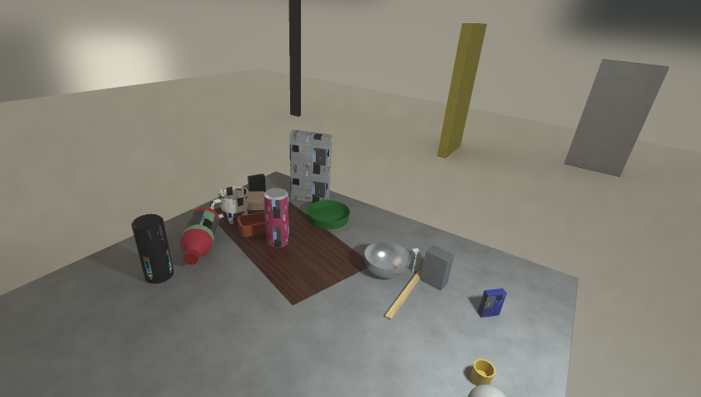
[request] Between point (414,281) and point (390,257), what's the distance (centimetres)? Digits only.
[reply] 8
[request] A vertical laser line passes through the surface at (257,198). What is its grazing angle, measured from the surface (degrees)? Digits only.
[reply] 89
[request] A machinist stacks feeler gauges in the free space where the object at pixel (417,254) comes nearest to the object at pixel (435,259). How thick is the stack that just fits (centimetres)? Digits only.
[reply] 2
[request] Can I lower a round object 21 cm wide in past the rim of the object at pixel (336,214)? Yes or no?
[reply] No
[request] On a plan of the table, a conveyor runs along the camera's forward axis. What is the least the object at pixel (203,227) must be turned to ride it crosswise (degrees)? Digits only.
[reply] 81
